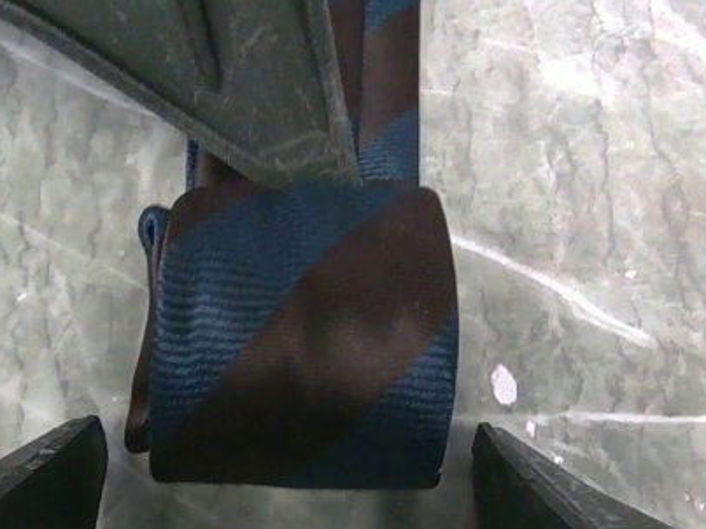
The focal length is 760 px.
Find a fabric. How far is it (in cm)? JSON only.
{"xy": [291, 393], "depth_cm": 11.9}
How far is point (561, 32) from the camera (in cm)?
18.4
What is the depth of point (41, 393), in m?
0.164
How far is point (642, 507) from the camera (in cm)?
14.9
